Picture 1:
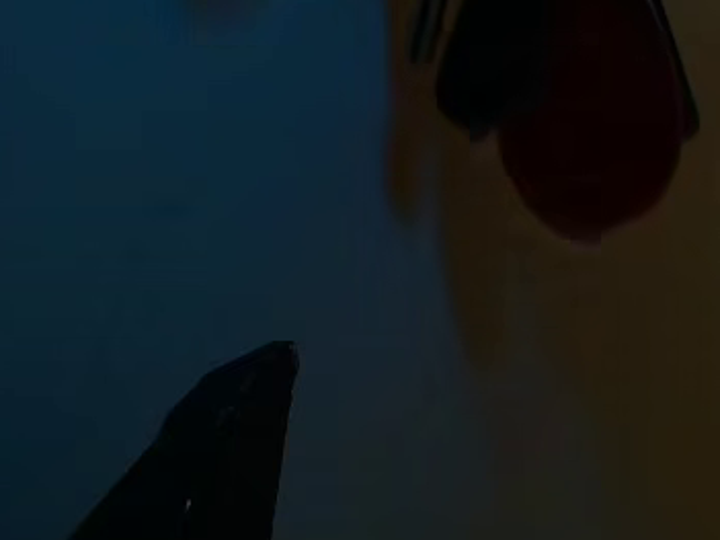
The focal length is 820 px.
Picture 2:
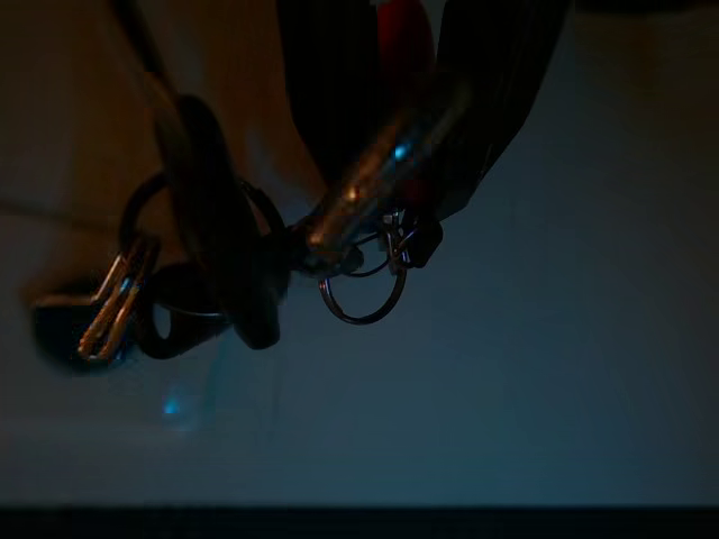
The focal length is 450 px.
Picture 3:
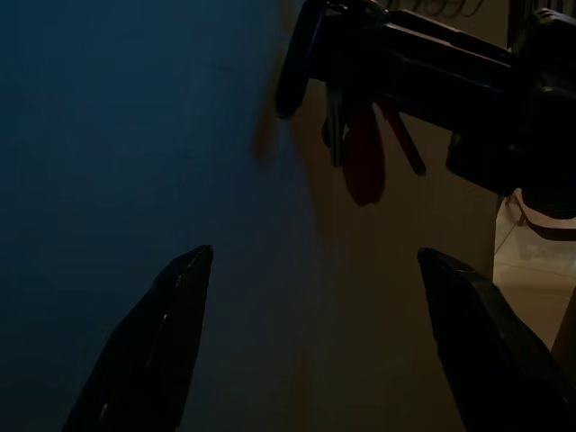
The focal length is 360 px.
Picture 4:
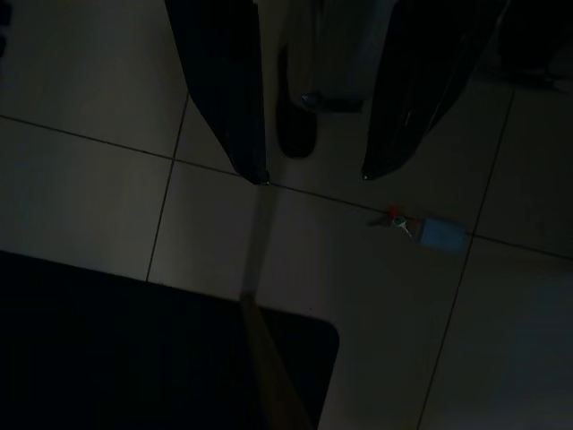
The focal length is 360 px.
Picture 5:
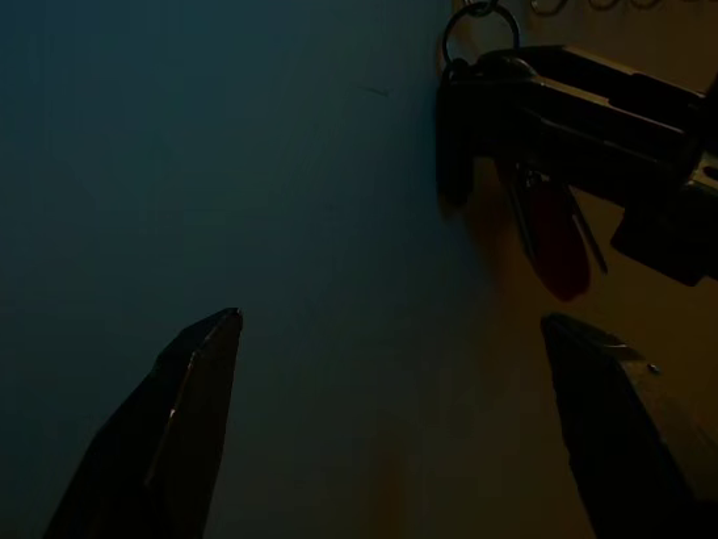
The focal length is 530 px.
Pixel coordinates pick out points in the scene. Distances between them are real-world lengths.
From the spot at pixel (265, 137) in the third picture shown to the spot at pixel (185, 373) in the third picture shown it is 5 in.
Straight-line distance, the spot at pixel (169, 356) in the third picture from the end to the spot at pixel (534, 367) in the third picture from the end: 3 in.
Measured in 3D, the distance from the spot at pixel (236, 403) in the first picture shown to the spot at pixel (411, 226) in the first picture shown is 4 in.
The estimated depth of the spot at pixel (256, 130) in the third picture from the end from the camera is 7 in.
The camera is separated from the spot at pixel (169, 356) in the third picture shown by 3 in.
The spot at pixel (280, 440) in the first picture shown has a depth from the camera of 4 in.
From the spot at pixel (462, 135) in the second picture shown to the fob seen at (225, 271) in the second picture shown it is 2 in.
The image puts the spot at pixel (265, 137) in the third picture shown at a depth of 7 in.
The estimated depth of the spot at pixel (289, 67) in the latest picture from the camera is 7 in.
